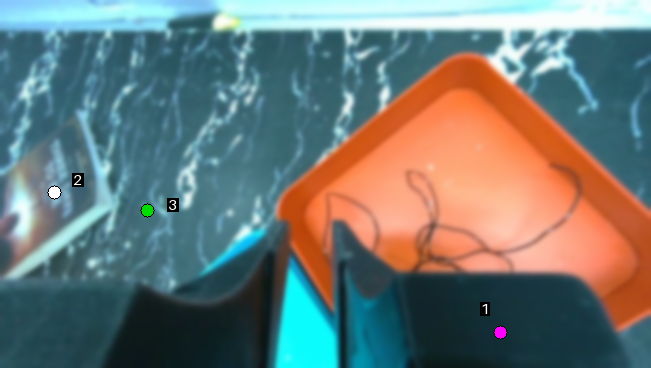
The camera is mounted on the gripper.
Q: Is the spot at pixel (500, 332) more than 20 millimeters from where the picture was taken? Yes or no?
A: Yes
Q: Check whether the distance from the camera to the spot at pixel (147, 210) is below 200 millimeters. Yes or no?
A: No
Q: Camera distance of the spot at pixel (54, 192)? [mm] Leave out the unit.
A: 403
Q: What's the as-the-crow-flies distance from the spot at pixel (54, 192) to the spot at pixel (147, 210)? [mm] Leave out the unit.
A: 142
